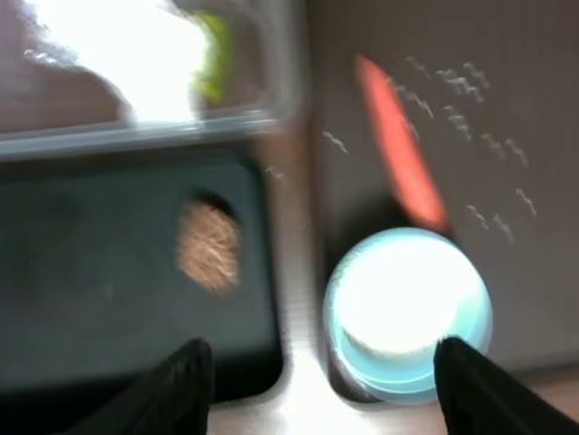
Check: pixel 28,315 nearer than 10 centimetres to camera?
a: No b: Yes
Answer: a
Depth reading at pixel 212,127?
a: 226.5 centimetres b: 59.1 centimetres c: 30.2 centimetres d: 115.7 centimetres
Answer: c
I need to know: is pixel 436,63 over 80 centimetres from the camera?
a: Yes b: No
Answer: b
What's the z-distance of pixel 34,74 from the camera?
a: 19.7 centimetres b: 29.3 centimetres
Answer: b
